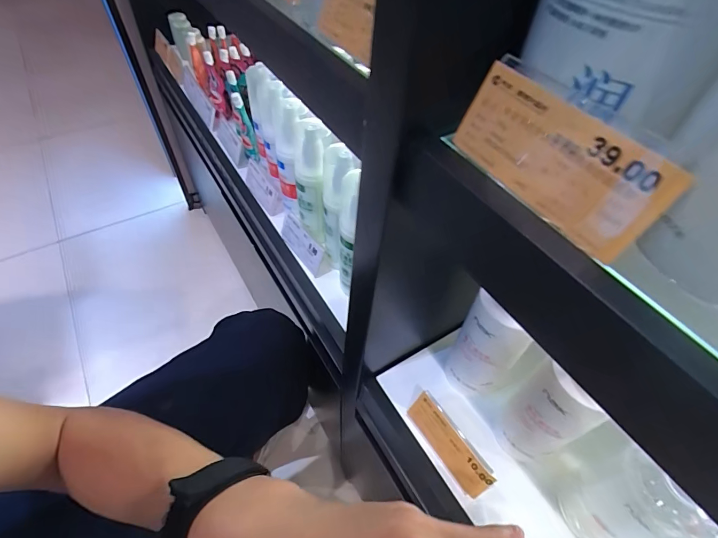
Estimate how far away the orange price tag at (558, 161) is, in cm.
15.5
